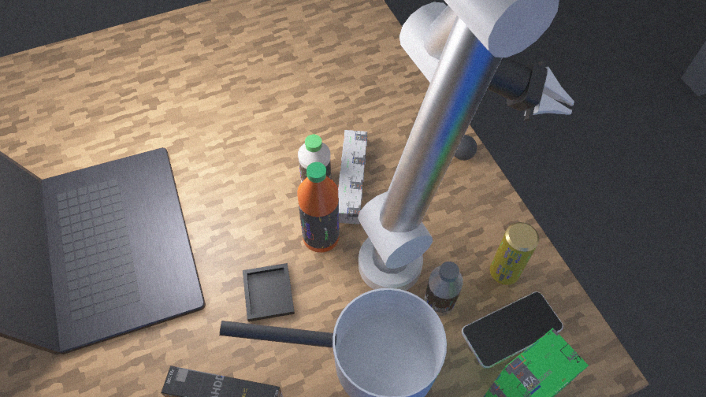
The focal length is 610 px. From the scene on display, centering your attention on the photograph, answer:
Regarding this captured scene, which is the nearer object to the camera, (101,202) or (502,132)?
(101,202)

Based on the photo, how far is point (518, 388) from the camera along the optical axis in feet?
2.733

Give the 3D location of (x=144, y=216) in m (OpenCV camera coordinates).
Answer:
(-0.381, 0.032, 1.118)

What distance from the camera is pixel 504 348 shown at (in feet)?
3.269

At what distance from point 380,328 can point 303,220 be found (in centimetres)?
22.1

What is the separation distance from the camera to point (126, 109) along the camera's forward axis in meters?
1.268

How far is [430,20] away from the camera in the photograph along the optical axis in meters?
0.833

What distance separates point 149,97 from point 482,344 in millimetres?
835

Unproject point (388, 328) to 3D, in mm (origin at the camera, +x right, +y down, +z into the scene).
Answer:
(60, 216, 1017)

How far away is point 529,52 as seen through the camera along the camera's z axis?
2.642m

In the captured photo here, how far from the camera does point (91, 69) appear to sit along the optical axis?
132.8 cm

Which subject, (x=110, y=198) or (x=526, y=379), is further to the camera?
(x=110, y=198)

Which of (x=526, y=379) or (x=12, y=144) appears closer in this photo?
(x=526, y=379)

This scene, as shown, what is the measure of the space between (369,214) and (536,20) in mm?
421

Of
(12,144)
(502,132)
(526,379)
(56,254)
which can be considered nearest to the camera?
(526,379)

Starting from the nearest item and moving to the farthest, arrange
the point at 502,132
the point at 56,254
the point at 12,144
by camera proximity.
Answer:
the point at 56,254
the point at 12,144
the point at 502,132

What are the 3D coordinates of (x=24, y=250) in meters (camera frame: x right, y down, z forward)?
(-0.542, 0.086, 1.009)

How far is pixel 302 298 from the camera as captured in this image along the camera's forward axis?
1.048 metres

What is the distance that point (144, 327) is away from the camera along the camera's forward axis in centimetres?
101.1

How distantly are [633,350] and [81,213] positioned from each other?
65.91 inches

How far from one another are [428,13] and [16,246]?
0.745 metres

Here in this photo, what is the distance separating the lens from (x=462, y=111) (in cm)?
72.6

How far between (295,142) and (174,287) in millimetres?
372
